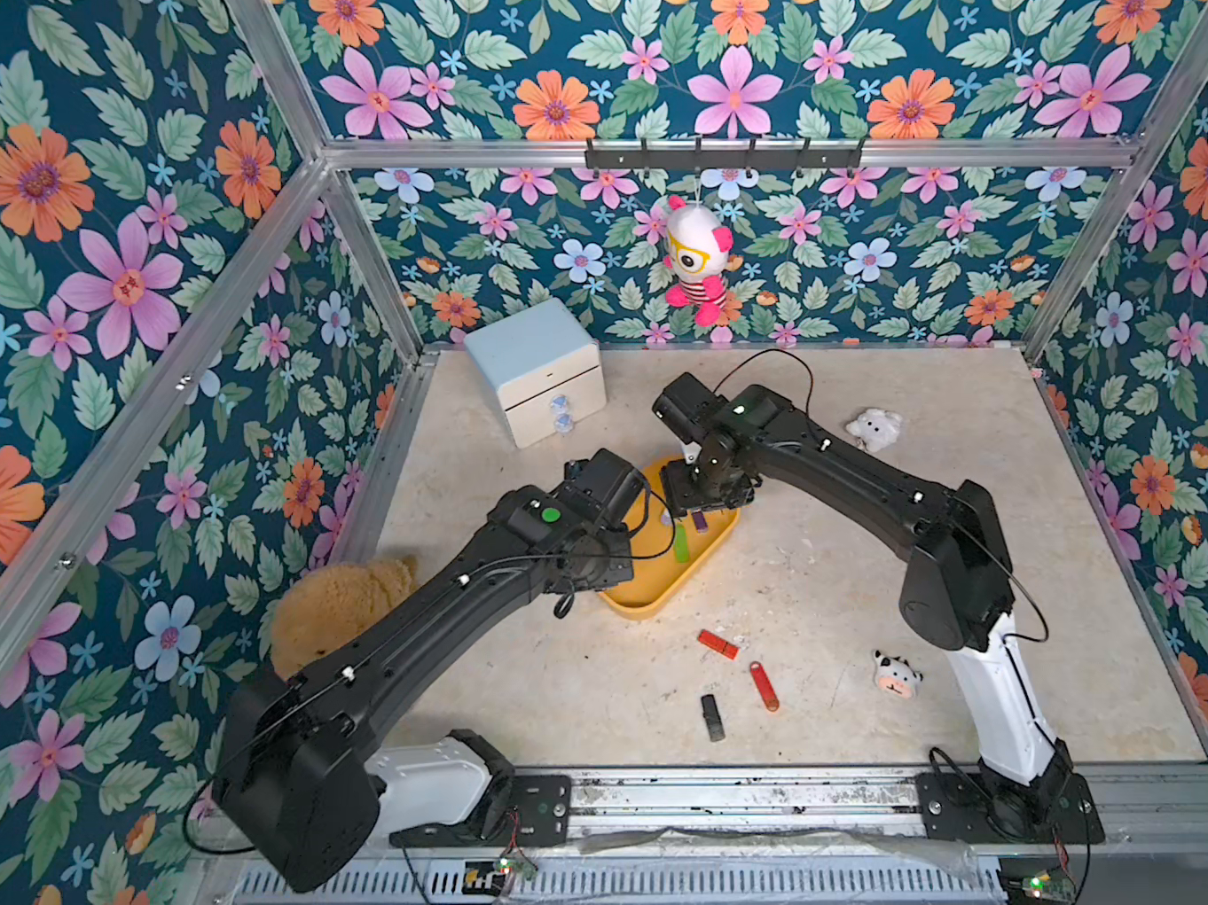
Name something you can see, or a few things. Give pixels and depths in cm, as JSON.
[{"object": "red translucent usb drive", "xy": [765, 688], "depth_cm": 84.2}, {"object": "black white cow toy", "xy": [896, 674], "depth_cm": 83.1}, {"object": "pink white hanging doll", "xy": [701, 258], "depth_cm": 99.1}, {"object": "white mini drawer cabinet", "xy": [545, 366], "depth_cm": 98.5}, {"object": "aluminium front rail", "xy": [742, 835], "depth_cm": 73.6}, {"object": "red capped usb drive", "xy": [731, 651], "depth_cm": 86.6}]
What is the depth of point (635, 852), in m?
0.725
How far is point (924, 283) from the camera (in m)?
1.165
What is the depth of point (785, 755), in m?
0.793
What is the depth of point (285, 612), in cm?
70.5
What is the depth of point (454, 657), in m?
0.489
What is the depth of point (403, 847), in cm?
73.0
